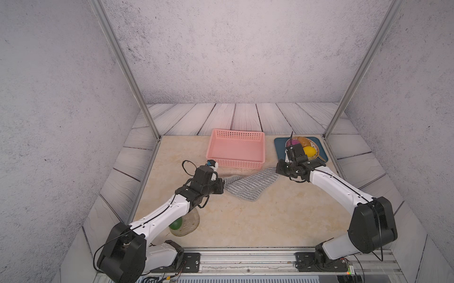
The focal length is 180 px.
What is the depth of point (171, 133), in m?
1.271
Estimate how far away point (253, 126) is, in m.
1.214
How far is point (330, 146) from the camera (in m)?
1.239
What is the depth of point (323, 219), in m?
0.866
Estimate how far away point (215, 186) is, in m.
0.746
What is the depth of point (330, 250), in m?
0.617
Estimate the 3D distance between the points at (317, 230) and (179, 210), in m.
0.659
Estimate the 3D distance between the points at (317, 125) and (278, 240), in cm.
79.5
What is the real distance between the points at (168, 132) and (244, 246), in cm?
87.6
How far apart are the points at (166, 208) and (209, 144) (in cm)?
59.8
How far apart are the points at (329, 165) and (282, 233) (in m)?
0.529
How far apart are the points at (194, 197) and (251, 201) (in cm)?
39.1
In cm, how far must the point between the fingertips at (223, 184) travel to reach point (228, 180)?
3.0
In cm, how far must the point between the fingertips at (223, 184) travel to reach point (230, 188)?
3.9
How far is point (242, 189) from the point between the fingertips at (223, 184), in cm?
9.4
